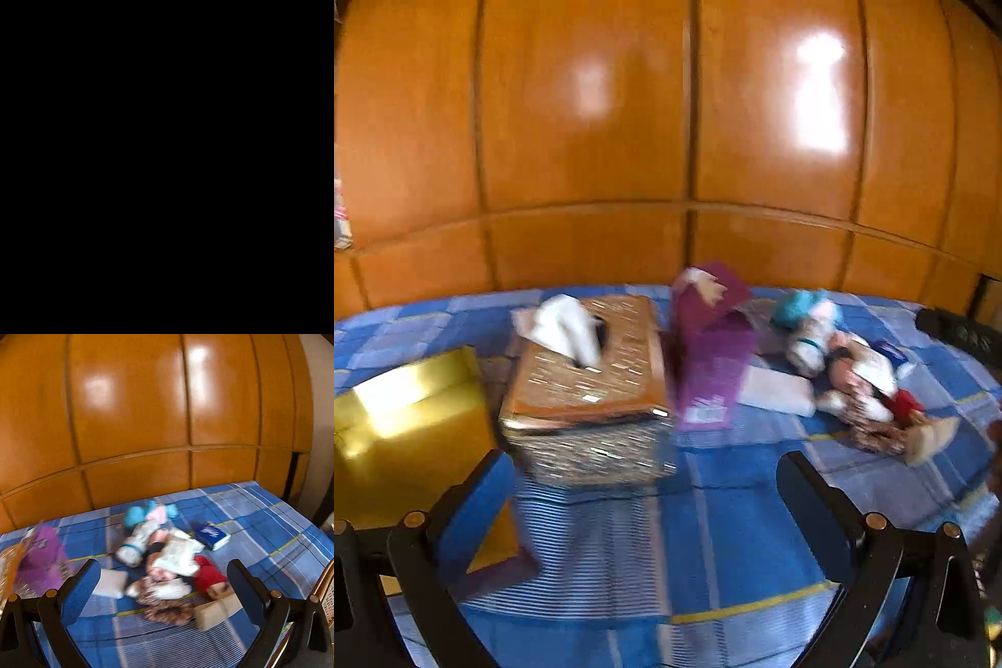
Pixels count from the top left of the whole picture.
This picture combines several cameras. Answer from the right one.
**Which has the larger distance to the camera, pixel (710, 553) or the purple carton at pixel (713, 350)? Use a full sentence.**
Of pixel (710, 553) and the purple carton at pixel (713, 350), the more remote from the camera is the purple carton at pixel (713, 350).

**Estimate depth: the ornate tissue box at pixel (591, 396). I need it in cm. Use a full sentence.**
From where the picture was taken, the ornate tissue box at pixel (591, 396) is about 20.2cm away.

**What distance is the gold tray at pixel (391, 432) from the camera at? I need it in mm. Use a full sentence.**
The range from the camera to the gold tray at pixel (391, 432) is 255mm.

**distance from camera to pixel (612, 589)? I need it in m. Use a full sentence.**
Along the camera's viewing axis, pixel (612, 589) is 0.167m out.

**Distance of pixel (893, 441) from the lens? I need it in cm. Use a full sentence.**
Pixel (893, 441) has a depth from the camera of 27.9cm.

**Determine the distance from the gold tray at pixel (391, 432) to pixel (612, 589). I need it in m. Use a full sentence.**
The segment joining the gold tray at pixel (391, 432) and pixel (612, 589) has a length of 0.314m.

